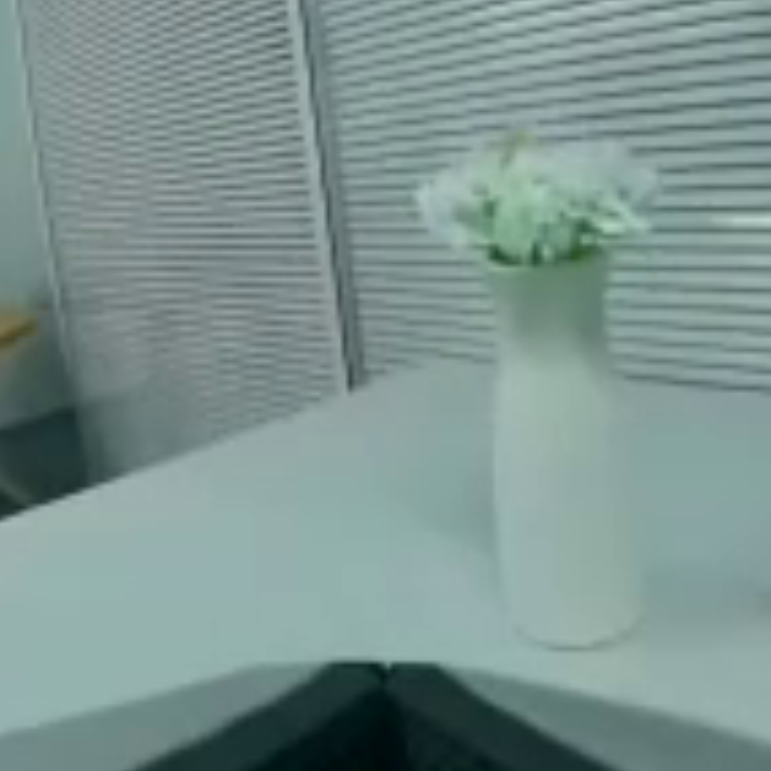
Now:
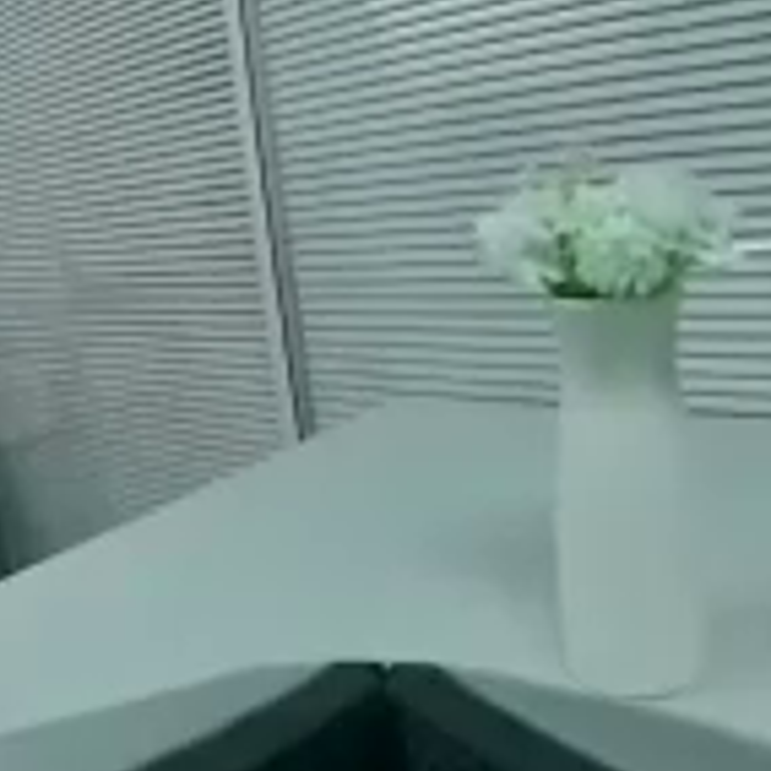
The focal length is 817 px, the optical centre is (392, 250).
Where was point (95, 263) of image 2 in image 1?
[173, 225]
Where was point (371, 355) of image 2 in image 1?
[423, 318]
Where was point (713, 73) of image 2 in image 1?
[739, 47]
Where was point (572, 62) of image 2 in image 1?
[604, 36]
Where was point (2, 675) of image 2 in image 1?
[22, 584]
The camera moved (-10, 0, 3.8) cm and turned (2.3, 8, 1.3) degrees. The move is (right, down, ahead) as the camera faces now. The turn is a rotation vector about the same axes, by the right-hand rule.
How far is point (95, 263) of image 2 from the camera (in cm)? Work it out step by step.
Same point in image 1: (173, 225)
Lens distortion: too large to triangulate
Estimated depth ~ 155.9 cm
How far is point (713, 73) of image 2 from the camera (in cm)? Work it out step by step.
Same point in image 1: (739, 47)
Lens distortion: too large to triangulate
Estimated depth ~ 85.9 cm
